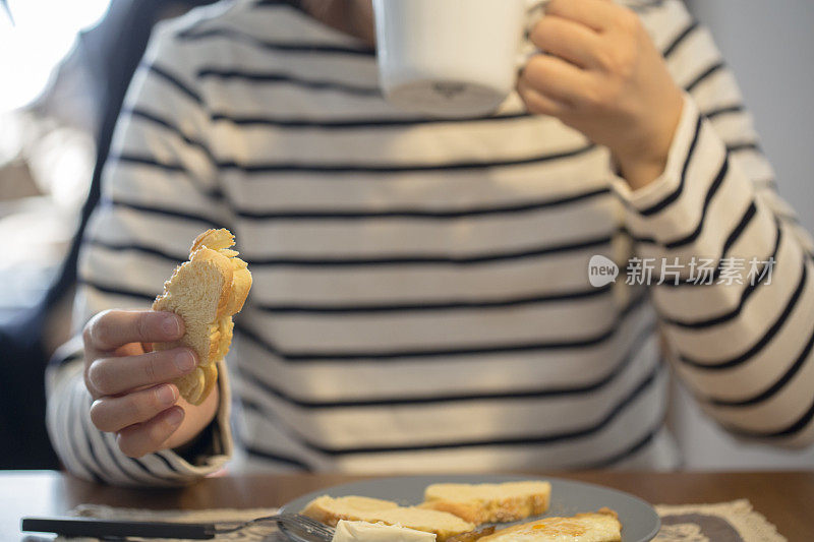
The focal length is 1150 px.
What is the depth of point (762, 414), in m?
1.04
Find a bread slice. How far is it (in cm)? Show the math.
Pixel: (206, 307)
Edges: (191, 403), (216, 230)
Size in pixels = √((216 − 191)² + (403 − 230)²) = 175 px
True size ≈ 10.9 cm
Depth = focal length × true size / size in pixels = 1150 × 10.9 / 175 = 71.6 cm
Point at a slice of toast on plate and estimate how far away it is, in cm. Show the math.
Pixel: (489, 500)
Edges: (424, 500), (549, 499)
Size in pixels = √((549 − 424)² + (500 − 499)²) = 125 px
True size ≈ 8.2 cm
Depth = focal length × true size / size in pixels = 1150 × 8.2 / 125 = 75.4 cm
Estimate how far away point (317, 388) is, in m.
1.16
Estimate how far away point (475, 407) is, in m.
1.15
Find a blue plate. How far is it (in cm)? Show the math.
Pixel: (562, 499)
Edges: (284, 505), (656, 515)
Size in pixels = √((656 − 284)² + (515 − 505)²) = 372 px
True size ≈ 25.0 cm
Depth = focal length × true size / size in pixels = 1150 × 25.0 / 372 = 77.3 cm
